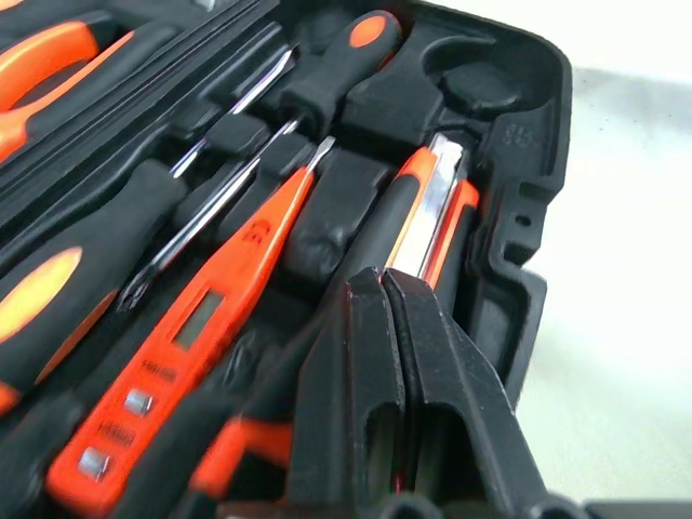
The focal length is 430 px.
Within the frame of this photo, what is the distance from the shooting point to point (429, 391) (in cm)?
5.9

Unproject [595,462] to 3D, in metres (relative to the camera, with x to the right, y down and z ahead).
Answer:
(0.066, 0.053, 0.111)

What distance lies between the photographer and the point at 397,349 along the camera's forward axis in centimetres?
6.6

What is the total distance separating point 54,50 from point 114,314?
0.417 feet

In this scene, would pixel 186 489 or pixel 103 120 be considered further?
pixel 103 120

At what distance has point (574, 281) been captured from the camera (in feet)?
0.478

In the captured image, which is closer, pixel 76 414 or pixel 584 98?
pixel 76 414

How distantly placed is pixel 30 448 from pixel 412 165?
127mm

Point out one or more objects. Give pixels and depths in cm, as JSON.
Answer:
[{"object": "utility knife", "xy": [429, 216], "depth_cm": 13.4}]

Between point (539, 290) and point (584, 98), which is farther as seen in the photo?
point (584, 98)

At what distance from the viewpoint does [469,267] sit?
0.125m

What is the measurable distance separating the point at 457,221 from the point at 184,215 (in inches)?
3.35

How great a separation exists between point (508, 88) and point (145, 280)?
0.164 m

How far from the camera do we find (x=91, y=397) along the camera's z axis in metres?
0.097

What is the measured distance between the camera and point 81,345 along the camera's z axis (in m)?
0.111

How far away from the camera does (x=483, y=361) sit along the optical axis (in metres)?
0.067

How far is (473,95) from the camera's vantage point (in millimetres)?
179

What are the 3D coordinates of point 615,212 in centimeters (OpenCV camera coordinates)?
(10.7, -1.9, 16.7)
